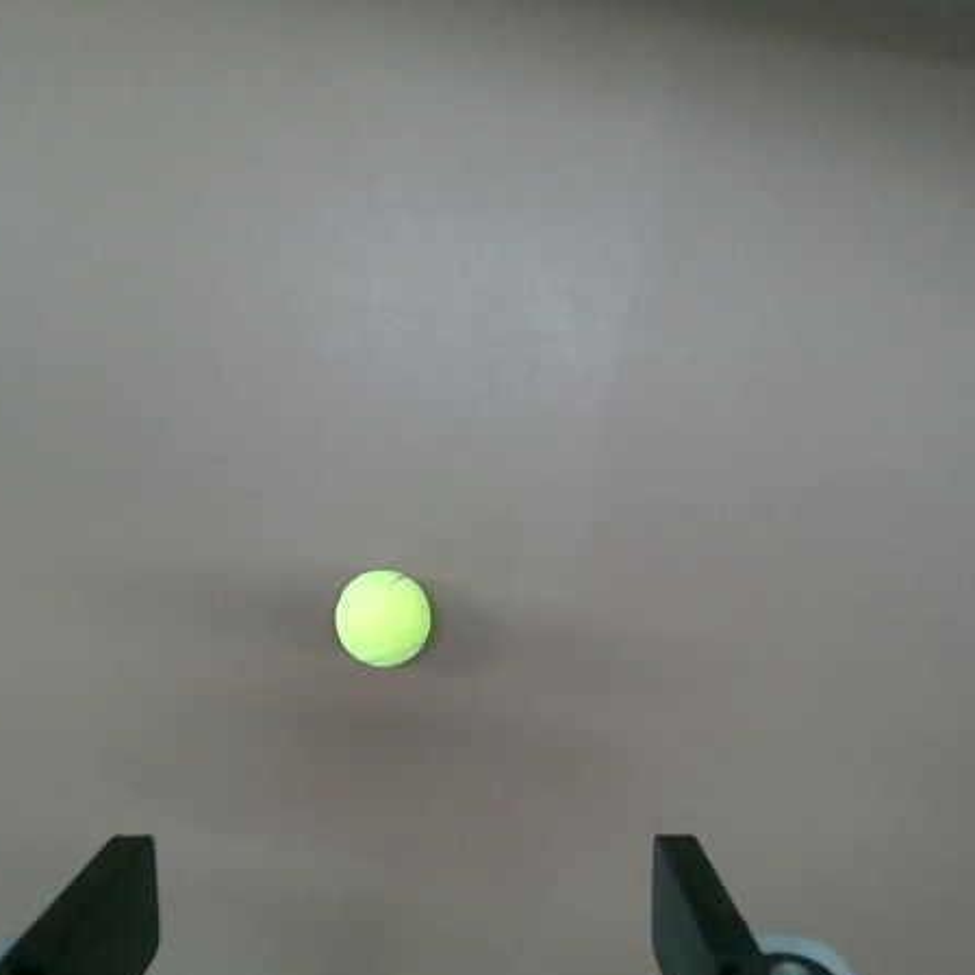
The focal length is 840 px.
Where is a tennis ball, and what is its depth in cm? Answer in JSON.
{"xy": [383, 606], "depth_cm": 56.2}
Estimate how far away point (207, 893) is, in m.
0.640
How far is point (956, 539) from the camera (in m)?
0.599
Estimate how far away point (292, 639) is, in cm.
61.5
